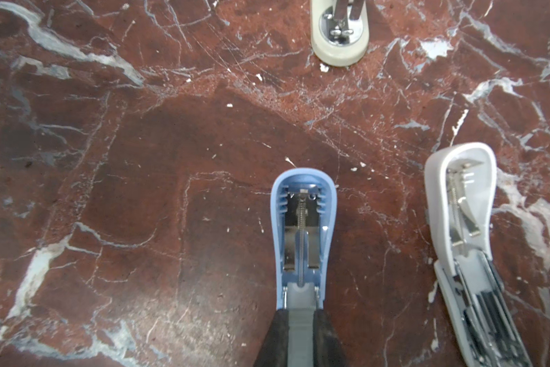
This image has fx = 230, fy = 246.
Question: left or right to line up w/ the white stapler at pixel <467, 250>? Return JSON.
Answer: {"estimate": "right"}

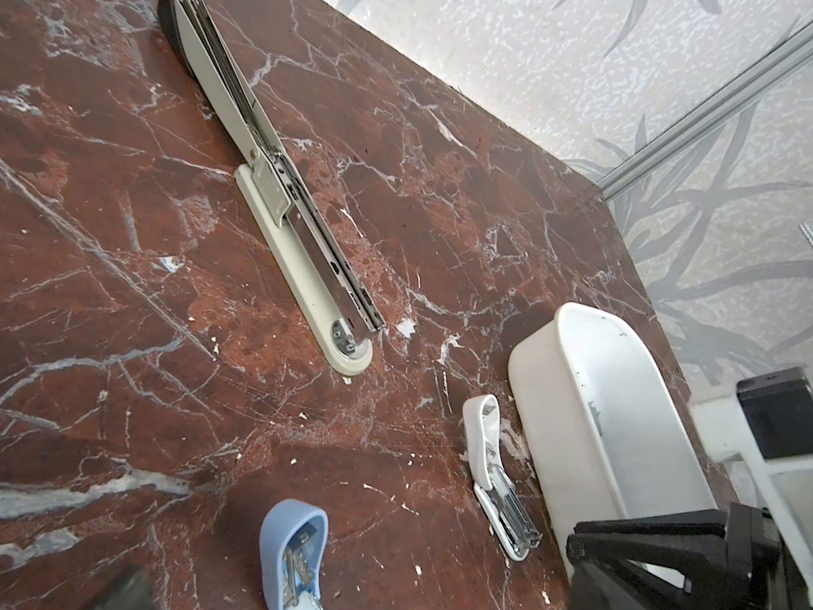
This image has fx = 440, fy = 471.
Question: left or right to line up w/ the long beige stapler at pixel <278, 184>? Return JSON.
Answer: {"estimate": "left"}

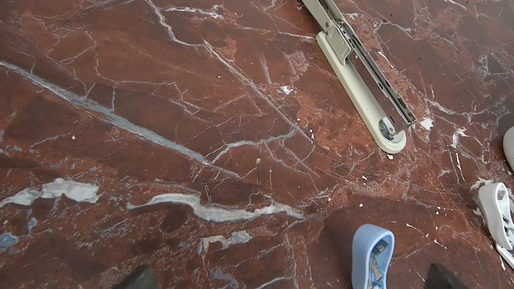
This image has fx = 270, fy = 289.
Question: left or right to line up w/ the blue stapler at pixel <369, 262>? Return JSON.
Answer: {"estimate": "right"}

